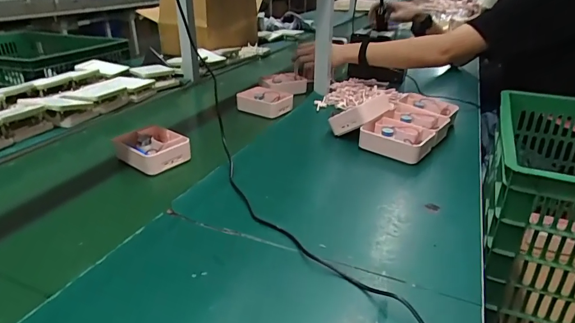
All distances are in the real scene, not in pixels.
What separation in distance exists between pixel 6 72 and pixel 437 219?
1445 millimetres

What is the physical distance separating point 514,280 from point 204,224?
52.3 cm

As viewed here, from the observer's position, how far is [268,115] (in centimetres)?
102.5

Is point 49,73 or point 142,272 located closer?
point 142,272

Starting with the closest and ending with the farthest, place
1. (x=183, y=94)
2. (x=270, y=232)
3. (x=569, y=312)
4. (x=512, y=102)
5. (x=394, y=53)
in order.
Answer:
(x=270, y=232) → (x=569, y=312) → (x=512, y=102) → (x=394, y=53) → (x=183, y=94)

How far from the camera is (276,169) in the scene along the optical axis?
2.574ft

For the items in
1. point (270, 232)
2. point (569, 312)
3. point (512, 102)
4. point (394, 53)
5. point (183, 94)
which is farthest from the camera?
point (183, 94)

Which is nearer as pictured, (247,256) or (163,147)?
(247,256)

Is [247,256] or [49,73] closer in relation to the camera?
[247,256]

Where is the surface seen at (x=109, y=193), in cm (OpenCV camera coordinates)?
(-32.2, 5.9, 71.4)

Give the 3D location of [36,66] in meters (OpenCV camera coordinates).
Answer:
(-0.824, -0.313, 1.299)

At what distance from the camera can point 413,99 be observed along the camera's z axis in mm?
931

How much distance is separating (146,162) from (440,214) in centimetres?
50.8

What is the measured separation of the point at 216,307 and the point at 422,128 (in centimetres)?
56.9

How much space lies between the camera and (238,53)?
159.1 centimetres

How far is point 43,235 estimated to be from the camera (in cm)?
58.7

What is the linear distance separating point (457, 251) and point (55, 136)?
0.817 m

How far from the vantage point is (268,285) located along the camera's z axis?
46.1 cm

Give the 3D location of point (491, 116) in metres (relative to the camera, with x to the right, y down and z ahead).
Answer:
(0.662, -0.145, 1.278)

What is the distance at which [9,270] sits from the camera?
493mm

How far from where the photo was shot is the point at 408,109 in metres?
0.895

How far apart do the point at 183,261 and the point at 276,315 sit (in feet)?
0.497

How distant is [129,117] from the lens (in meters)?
1.053
